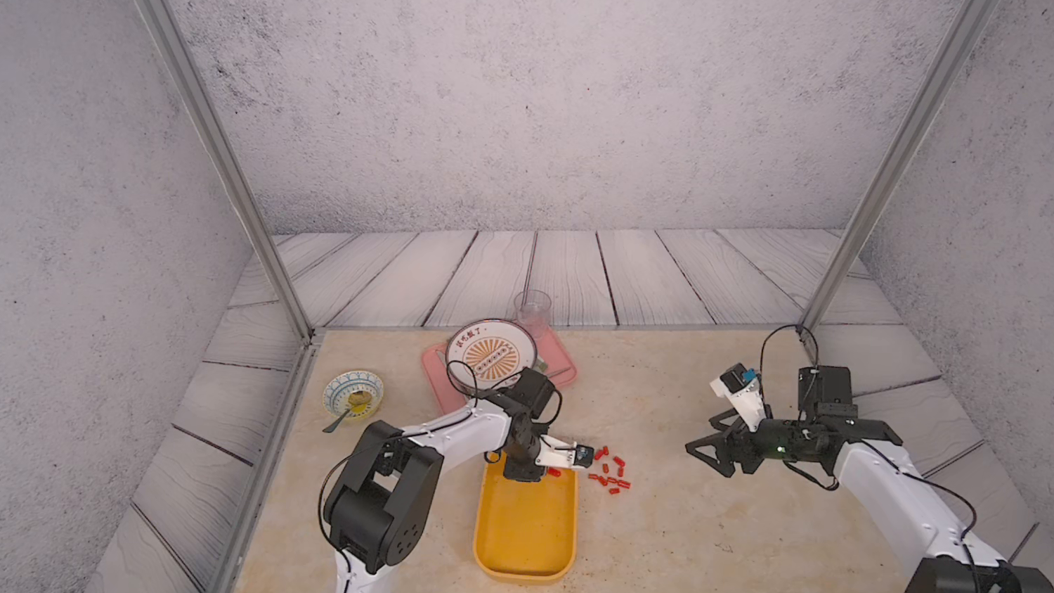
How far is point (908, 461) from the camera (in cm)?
56.5
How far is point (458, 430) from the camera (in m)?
0.632
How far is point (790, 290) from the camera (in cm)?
120.8
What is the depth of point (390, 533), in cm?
53.0
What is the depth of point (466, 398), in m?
1.108
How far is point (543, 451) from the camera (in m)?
0.882
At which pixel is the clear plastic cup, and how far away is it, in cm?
(532, 307), 122.3 cm
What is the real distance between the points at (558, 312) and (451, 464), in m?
0.689
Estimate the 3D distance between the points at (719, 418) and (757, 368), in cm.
14.0
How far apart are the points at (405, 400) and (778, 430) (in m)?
0.710
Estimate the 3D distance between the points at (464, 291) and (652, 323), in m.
0.451
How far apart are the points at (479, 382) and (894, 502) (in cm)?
76.5
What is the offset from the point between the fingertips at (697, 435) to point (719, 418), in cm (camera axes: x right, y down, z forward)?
3.9, -2.6, 0.9
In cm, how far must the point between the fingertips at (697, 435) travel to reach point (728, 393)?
11.1
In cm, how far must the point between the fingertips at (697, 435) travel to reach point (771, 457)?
12.4
